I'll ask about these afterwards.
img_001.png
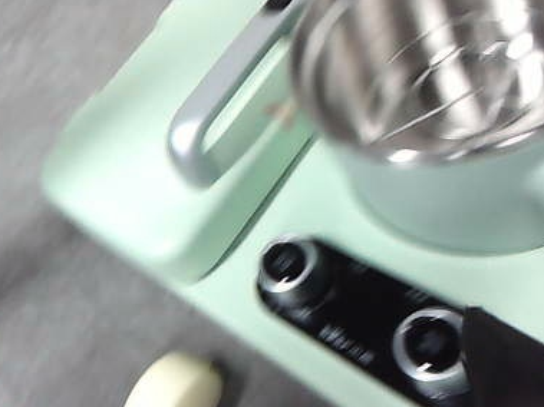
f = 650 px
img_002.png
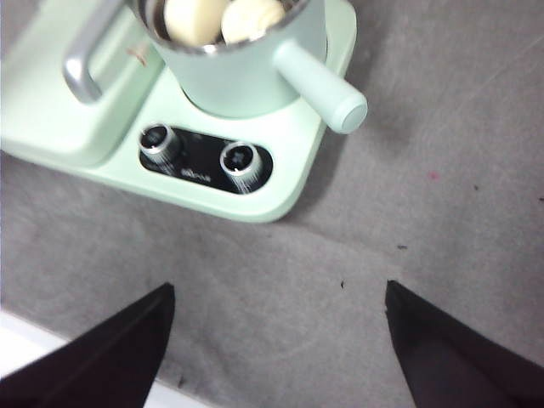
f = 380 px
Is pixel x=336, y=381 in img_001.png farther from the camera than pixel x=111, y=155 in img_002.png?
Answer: No
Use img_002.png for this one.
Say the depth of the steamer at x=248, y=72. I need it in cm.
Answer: 30.5 cm
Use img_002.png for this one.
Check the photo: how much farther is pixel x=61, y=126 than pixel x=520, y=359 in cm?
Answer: 27.9 cm
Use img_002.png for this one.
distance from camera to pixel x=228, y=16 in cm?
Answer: 33.2 cm
